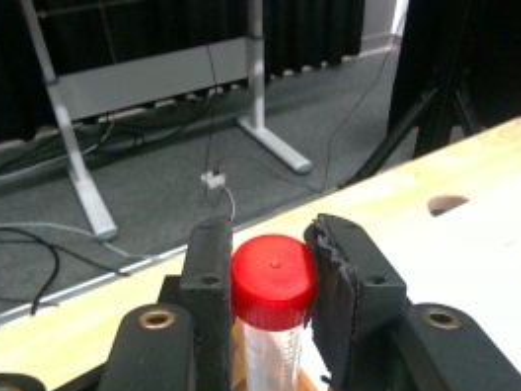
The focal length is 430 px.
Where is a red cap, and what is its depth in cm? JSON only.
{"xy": [275, 281], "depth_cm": 8.4}
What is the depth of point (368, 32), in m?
2.461
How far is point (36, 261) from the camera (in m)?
1.285
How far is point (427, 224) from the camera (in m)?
0.360
